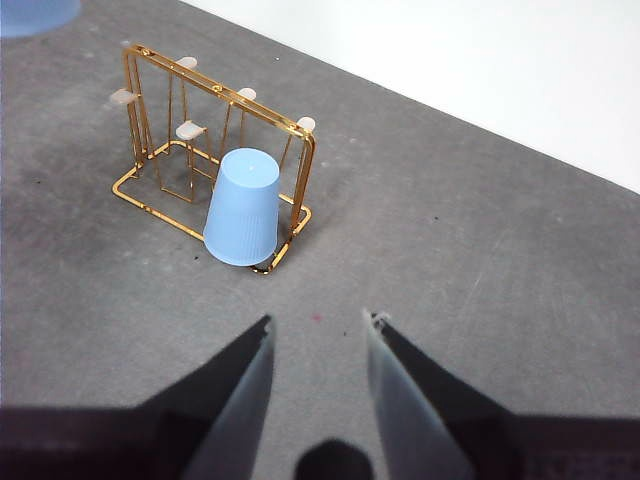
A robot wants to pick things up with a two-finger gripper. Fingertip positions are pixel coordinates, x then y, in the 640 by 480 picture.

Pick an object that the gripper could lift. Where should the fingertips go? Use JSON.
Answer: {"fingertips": [[199, 115], [220, 100]]}

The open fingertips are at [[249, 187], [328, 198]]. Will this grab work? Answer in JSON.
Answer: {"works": false, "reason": "finger_hits_object"}

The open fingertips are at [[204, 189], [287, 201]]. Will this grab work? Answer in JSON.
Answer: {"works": true}

